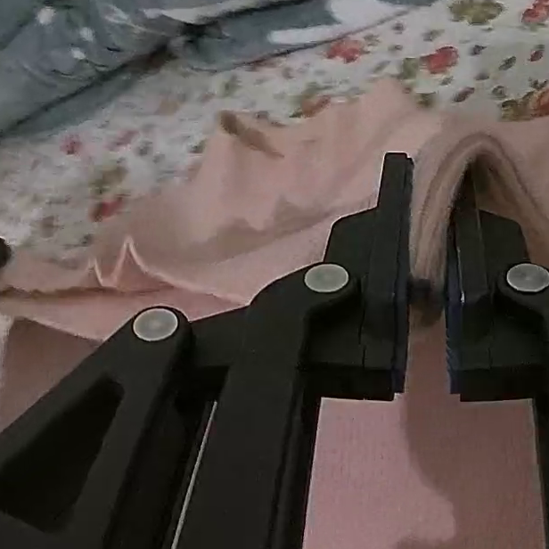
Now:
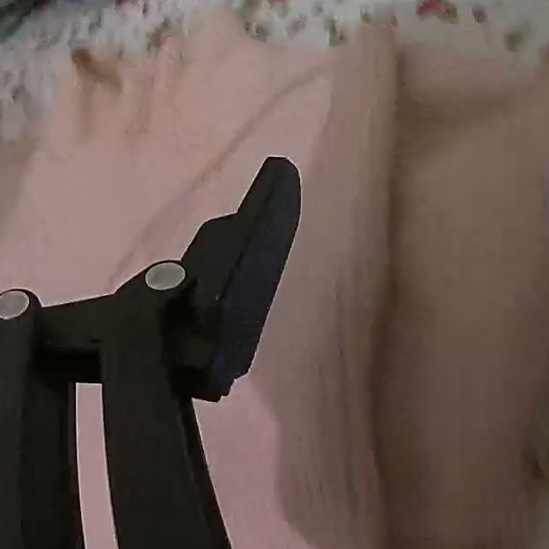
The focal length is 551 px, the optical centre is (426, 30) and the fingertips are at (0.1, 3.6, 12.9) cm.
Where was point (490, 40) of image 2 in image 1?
out of view
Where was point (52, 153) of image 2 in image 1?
[196, 211]
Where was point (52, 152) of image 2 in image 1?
[196, 211]
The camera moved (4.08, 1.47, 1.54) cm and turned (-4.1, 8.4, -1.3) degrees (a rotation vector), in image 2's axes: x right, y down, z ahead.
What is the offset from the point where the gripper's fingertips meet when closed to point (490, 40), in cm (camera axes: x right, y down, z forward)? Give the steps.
Same point in image 1: out of view, so can't triangulate
Estimated depth ≈ 21.0 cm
Right of the camera = (x - centre x) × depth / focal length = (490 - 426) × 21.0 / 551 = 2.4 cm
Down from the camera = (y - centre y) × depth / focal length = (40 - 30) × 21.0 / 551 = 0.4 cm
Offset = (right, down, depth) - fingertips = (2.4, 0.4, 21.0) - (0.1, 3.6, 12.9) = (2.3, -3.2, 8.1) cm
Between the fingers? no
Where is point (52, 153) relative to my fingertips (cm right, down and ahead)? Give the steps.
Same point in image 1: (196, 211)
Lens distortion: too large to triangulate
Estimated depth ≈ 26.1 cm
Right of the camera ≈ -21.9 cm
Down from the camera ≈ 7.2 cm
Offset = (right, down, depth) - fingertips = (-21.9, 7.2, 26.1) - (0.1, 3.6, 12.9) = (-22.0, 3.6, 13.2) cm
Between the fingers? no
